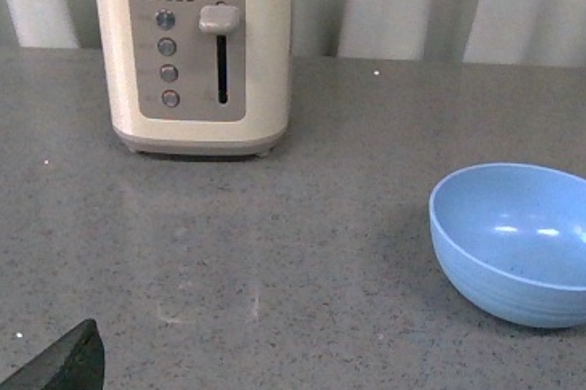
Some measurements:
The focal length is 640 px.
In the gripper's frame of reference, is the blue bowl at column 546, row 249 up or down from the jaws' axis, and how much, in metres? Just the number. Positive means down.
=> 0.170
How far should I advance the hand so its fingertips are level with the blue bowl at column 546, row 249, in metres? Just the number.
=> 0.284
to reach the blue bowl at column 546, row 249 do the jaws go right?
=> Yep
